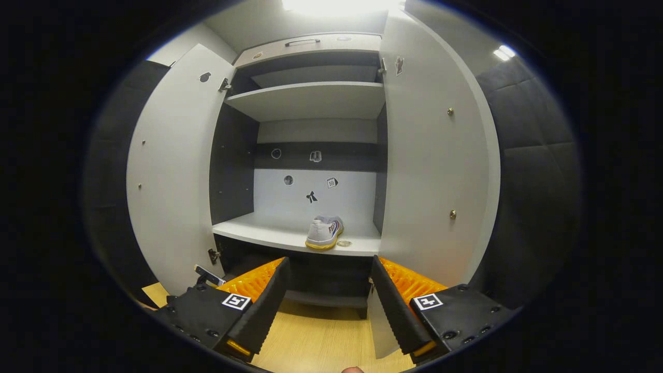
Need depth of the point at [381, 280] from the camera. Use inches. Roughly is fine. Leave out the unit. 4
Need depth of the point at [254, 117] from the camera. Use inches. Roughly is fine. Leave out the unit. 22
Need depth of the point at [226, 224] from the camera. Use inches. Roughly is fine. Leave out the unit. 17
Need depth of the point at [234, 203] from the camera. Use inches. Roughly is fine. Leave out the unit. 20
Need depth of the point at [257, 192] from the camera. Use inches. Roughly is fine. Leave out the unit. 25
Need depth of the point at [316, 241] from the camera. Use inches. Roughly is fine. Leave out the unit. 13
